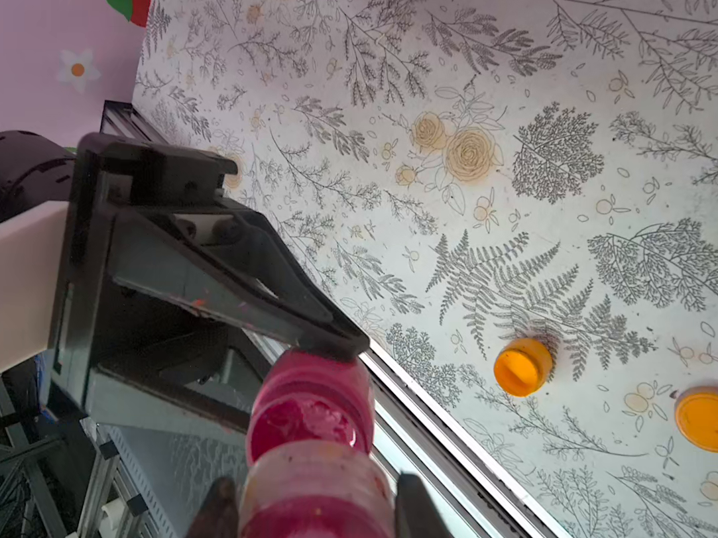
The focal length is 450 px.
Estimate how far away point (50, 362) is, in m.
0.160
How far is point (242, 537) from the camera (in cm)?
8.3
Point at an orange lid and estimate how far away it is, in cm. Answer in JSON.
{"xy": [713, 421], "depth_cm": 26.1}
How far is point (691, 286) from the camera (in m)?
0.270
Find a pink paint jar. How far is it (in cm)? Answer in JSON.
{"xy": [315, 401], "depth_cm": 10.9}
